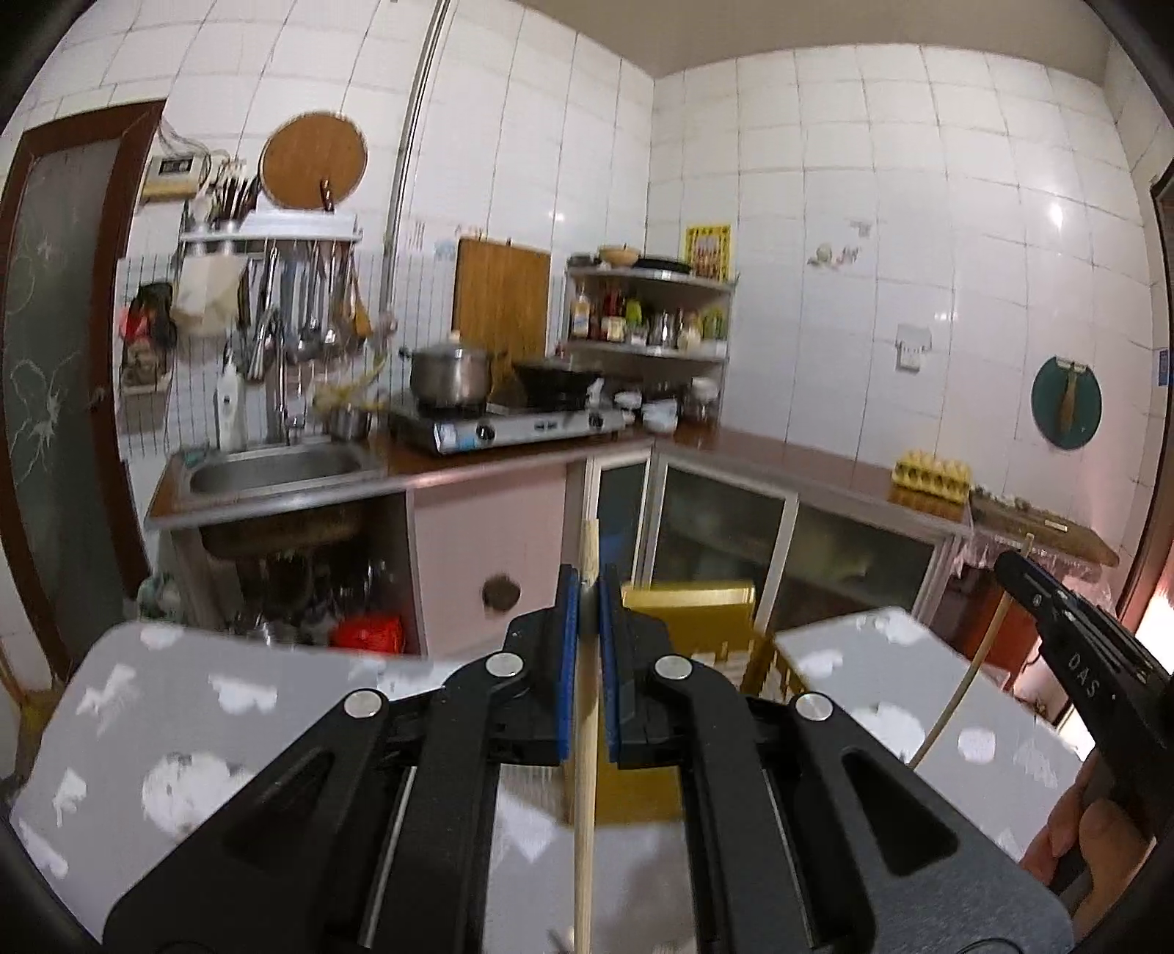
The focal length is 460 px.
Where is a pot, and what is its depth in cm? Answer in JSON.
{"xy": [450, 372], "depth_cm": 119.3}
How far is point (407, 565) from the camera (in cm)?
106.3
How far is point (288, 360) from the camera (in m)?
1.083
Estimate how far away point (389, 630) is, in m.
1.104
